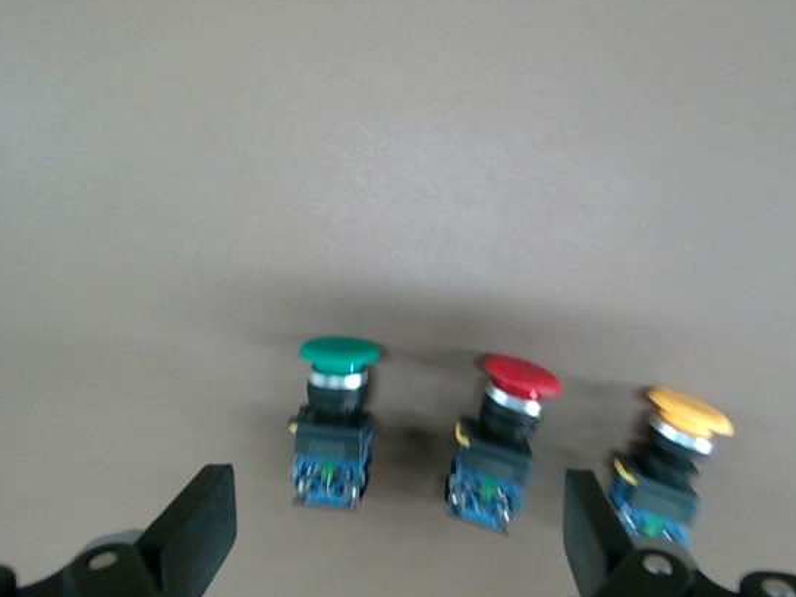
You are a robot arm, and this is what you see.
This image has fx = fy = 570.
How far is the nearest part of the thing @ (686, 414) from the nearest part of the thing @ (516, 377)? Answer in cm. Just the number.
4.7

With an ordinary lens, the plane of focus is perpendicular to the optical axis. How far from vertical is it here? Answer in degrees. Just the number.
82

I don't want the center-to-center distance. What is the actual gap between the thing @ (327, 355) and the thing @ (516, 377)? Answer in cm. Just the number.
5.2

